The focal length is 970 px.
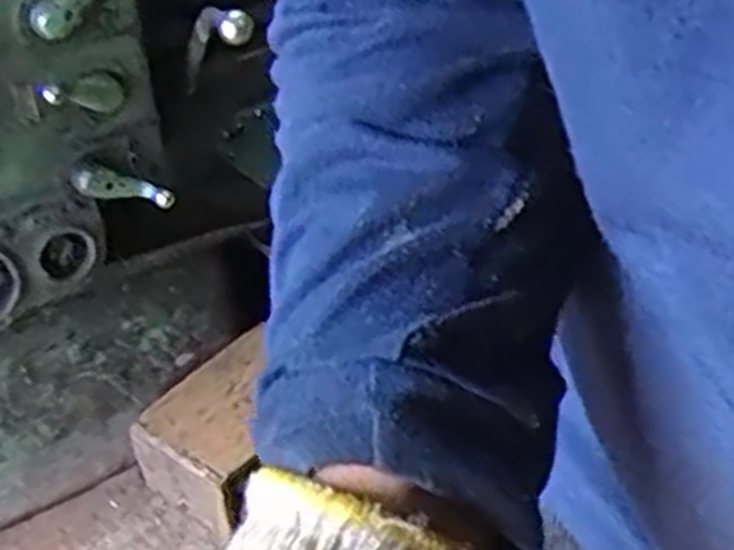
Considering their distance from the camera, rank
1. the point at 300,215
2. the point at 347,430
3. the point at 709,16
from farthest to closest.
the point at 300,215
the point at 347,430
the point at 709,16

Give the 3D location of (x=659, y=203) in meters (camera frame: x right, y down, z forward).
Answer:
(0.059, -0.014, 0.203)

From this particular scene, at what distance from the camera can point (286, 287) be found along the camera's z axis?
28.1cm

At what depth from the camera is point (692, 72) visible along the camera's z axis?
0.617 feet

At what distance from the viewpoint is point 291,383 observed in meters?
0.24

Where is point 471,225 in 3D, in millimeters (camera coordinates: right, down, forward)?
(28, -13, 269)

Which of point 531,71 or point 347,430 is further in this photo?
point 531,71

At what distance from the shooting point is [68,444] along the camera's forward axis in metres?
1.40

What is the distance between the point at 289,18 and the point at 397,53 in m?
0.04

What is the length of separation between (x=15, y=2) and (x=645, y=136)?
0.96 meters

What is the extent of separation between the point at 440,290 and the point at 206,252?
3.796ft

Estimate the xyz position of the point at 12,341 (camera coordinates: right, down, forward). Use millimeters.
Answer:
(-479, 90, 1279)

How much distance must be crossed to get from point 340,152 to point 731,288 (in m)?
0.12

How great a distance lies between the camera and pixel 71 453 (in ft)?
4.60

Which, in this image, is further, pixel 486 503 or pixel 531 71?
pixel 531 71

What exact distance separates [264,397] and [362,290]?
0.04m

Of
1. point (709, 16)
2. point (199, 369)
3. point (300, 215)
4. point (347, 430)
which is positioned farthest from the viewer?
point (199, 369)

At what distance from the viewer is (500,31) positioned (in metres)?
0.29

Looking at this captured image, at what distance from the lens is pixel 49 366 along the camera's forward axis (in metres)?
1.34

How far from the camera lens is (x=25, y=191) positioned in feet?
3.62

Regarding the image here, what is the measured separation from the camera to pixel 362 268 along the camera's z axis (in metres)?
0.26

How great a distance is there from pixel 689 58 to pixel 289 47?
157 mm

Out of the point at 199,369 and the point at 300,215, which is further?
the point at 199,369
